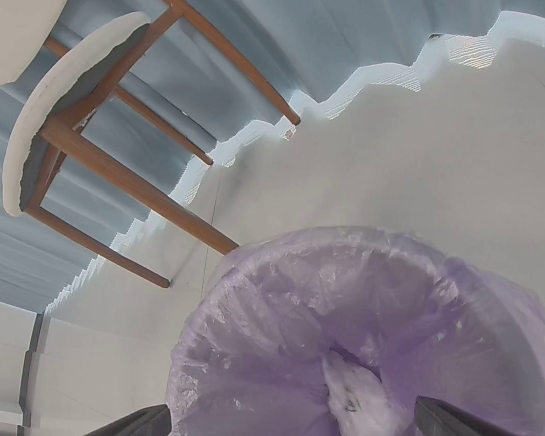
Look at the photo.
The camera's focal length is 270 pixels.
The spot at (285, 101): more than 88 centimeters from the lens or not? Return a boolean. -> False
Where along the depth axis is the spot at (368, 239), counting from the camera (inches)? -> Relative to the camera, the spot at (368, 239) sits at a depth of 5 inches.
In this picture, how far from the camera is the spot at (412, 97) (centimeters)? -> Looking through the camera, the spot at (412, 97) is about 50 centimeters away.
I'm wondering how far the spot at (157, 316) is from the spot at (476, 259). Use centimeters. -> The Euclidean distance from the spot at (476, 259) to the spot at (157, 316) measures 75 centimeters.
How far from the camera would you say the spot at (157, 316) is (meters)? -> Looking through the camera, the spot at (157, 316) is about 0.68 meters away.
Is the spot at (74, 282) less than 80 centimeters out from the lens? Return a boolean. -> False
